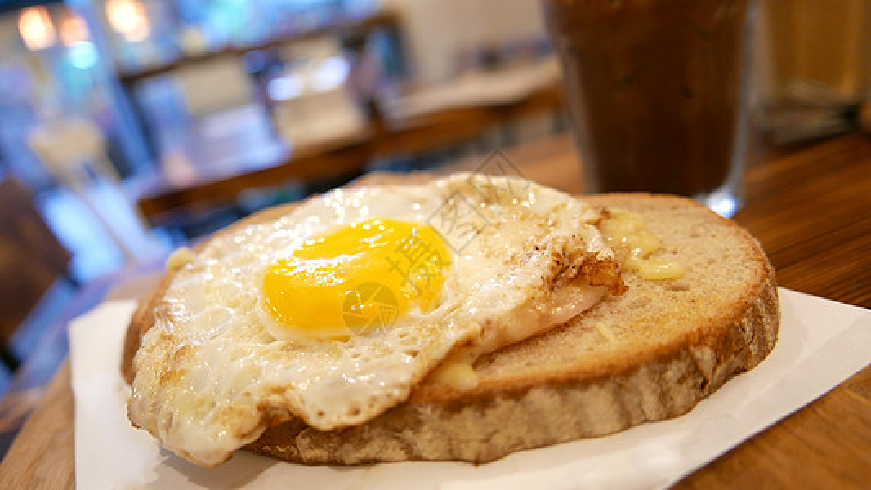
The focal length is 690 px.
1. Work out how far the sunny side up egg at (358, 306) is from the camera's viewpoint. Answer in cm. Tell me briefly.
That's 15.4 cm.
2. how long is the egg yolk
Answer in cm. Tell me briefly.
Around 4.5 cm, longest side.
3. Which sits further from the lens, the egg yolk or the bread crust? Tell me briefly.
The farther one is the egg yolk.
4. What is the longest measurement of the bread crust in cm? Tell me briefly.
Maybe 13.3 cm.
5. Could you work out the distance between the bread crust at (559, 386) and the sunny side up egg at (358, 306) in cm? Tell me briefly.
The distance is about 4.7 cm.
